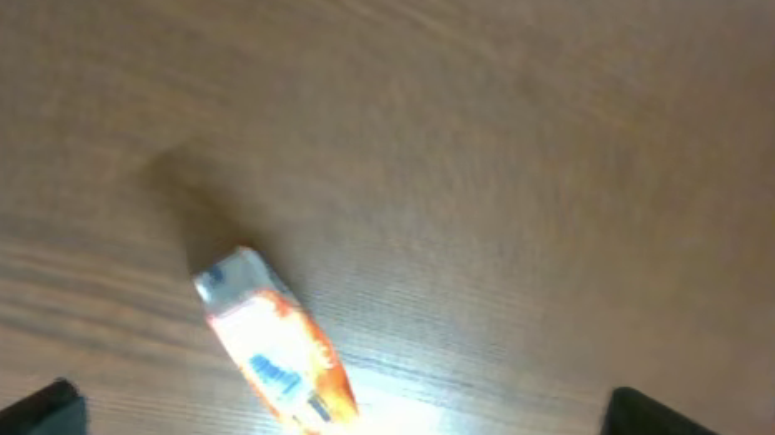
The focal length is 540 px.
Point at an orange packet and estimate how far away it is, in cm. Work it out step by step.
Position in the image: (281, 351)
Edges: (218, 264), (339, 432)
Apparent size = √((339 - 218)² + (432 - 264)²) = 207 px
Actual size ≈ 8.0 cm
Distance = focal length × actual size / apparent size = 540 × 8.0 / 207 = 20.9 cm
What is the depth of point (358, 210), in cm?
24.8
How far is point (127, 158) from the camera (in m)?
0.210
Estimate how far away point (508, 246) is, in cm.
28.1
